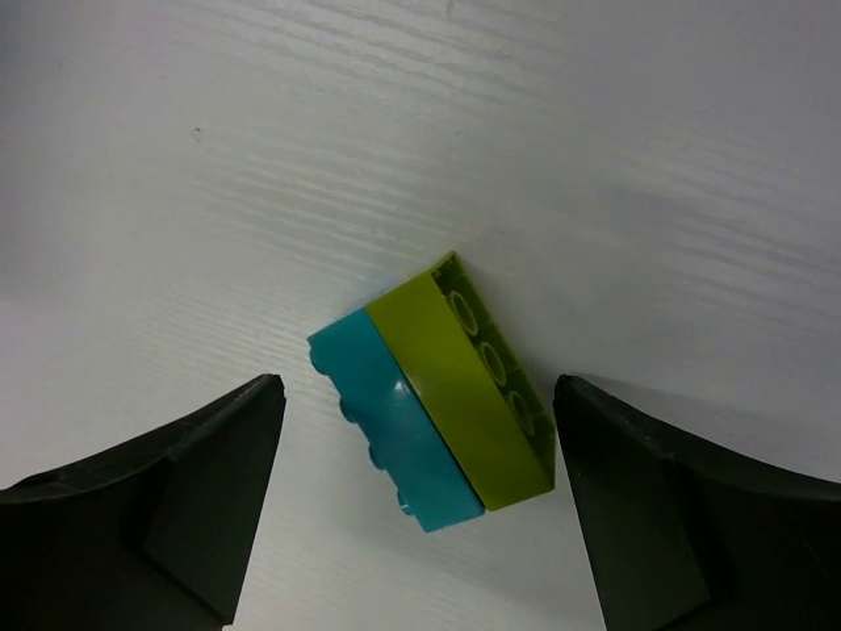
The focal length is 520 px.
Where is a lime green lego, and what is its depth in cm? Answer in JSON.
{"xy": [436, 327], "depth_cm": 12.3}
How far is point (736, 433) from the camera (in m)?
0.142
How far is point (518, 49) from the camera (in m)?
0.130
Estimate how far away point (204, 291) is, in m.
0.174
